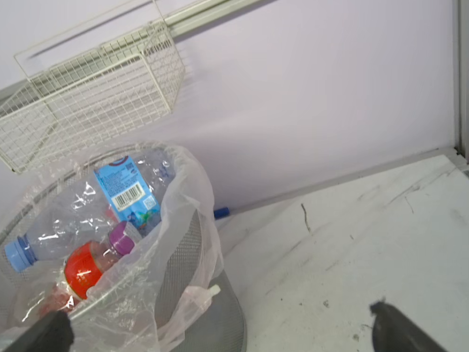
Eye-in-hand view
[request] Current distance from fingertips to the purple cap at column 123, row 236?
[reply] roughly 9.8 inches
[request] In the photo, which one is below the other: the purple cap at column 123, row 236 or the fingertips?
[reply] the fingertips
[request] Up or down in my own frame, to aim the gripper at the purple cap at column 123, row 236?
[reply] down
